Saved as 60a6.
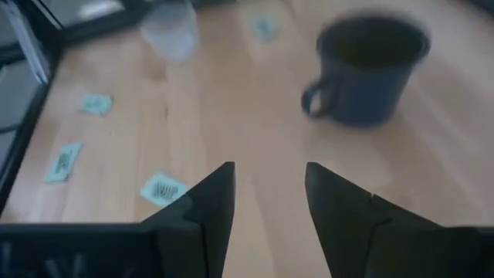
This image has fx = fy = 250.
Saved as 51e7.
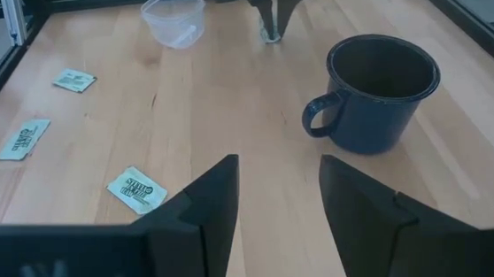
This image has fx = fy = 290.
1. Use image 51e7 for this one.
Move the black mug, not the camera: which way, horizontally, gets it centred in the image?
left
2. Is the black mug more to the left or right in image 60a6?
right
